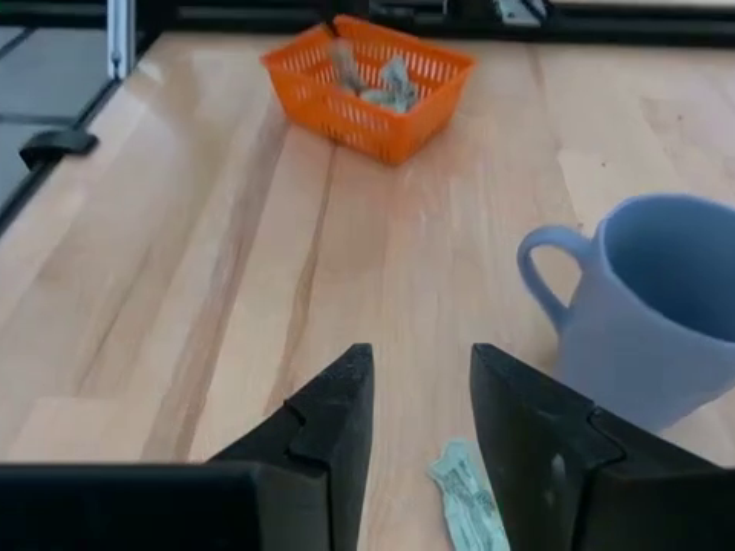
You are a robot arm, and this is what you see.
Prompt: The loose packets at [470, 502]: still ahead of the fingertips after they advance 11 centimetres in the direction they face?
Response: no

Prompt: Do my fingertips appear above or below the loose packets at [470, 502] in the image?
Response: above

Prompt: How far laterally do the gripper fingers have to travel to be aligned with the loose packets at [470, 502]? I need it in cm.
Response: 3.6 centimetres to the right

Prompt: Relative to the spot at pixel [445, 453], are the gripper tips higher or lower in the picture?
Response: higher

